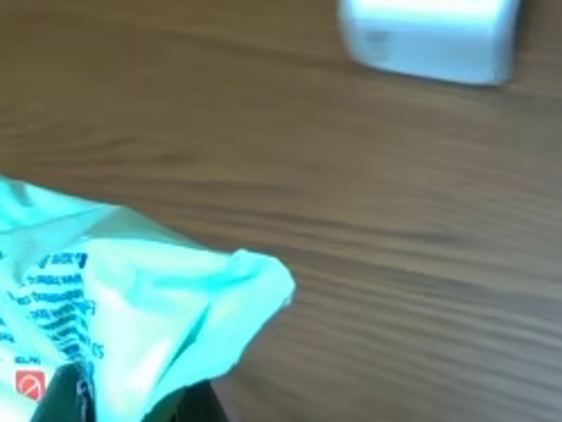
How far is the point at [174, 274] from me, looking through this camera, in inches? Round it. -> 3 in
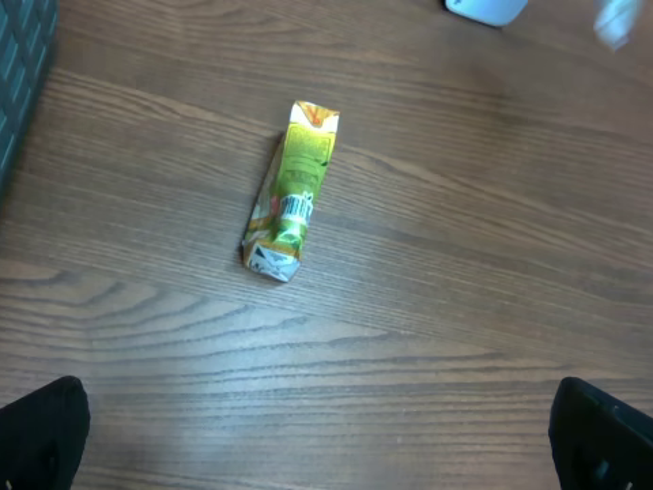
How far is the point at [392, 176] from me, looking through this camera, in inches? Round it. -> 16 in
